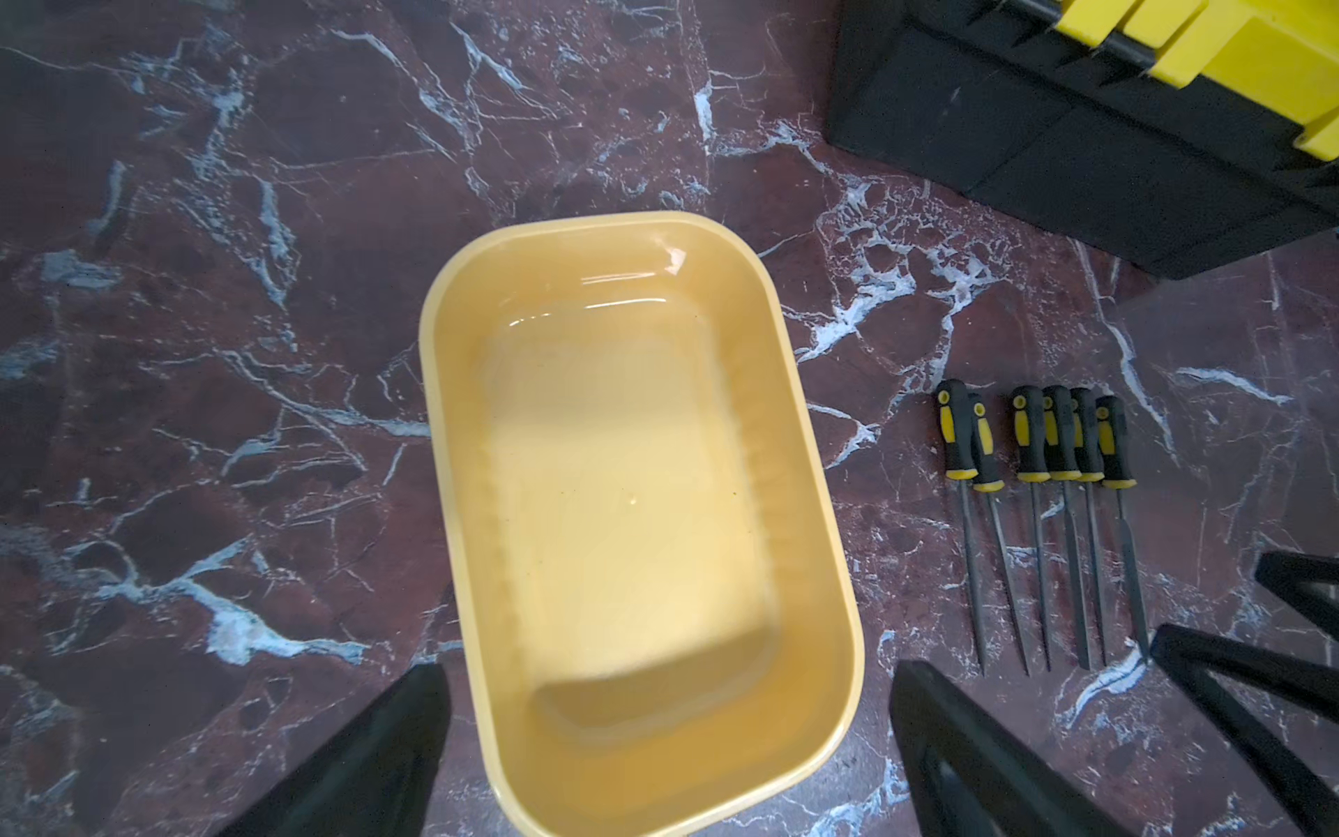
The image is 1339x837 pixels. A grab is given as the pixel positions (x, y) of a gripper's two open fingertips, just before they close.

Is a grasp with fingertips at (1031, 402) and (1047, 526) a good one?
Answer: No

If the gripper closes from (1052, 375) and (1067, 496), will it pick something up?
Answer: Yes

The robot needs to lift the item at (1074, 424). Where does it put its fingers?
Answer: [[1054, 377], [1071, 497]]

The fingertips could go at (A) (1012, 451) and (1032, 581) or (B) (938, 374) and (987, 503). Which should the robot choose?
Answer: B

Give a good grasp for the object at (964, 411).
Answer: [[938, 372], [983, 506]]

